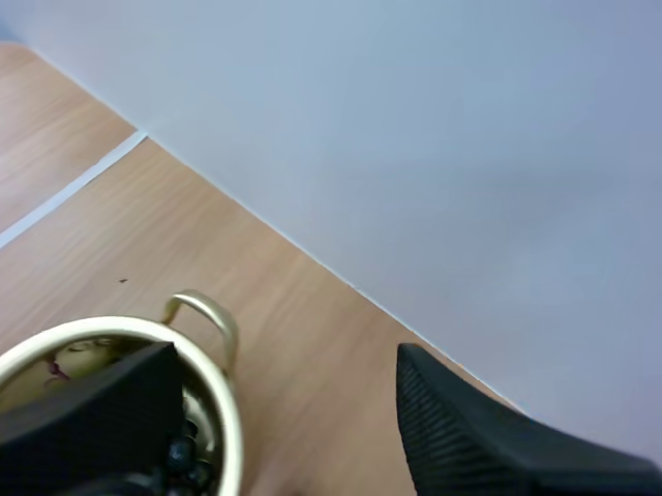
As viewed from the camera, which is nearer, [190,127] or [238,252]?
[190,127]

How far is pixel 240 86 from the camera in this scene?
0.227 m

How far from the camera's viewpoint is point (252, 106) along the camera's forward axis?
0.235 metres

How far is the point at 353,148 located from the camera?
20.4 centimetres

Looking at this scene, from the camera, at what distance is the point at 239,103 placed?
242 millimetres

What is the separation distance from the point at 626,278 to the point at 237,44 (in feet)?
0.673

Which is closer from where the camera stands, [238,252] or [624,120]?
[624,120]

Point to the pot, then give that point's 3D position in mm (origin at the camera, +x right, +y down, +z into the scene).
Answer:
[222,414], at (-62, 92, 225)

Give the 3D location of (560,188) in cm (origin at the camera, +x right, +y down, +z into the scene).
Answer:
(8.2, -2.3, 14.4)

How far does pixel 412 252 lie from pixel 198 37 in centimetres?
17.2

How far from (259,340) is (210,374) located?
8.7 centimetres

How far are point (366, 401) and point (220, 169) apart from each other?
0.224 metres

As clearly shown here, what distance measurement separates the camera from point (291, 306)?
0.334 metres

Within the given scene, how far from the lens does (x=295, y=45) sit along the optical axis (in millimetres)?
177

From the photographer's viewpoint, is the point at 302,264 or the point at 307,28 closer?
the point at 307,28

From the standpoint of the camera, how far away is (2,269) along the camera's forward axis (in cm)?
32.7

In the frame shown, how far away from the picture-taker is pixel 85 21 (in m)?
0.297

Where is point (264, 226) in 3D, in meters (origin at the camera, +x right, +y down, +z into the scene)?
(-0.063, -0.023, 0.365)
